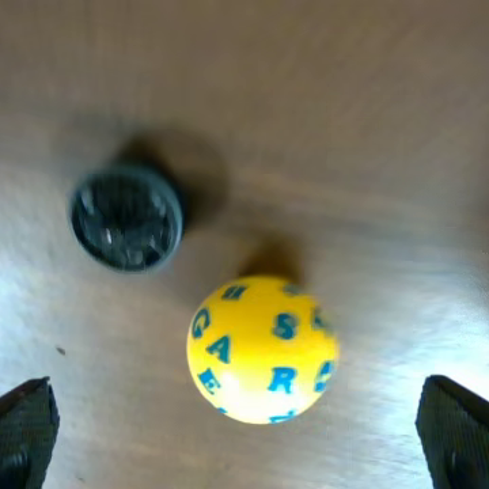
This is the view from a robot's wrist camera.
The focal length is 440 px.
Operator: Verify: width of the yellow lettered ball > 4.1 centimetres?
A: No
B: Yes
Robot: B: Yes
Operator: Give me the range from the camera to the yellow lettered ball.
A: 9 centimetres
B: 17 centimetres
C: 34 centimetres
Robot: B: 17 centimetres
